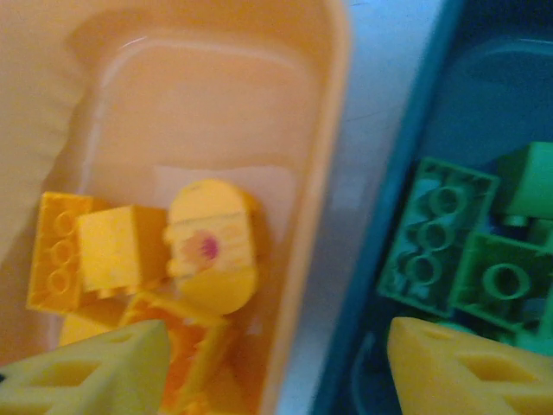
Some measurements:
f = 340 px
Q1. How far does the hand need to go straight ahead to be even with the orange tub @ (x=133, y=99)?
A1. 14.0 cm

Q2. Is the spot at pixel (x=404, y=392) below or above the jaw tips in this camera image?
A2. below

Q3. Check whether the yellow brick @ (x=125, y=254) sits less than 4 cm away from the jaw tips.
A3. no

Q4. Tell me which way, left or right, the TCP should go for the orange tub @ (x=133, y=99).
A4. left

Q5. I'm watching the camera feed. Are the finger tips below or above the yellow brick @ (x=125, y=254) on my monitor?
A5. below

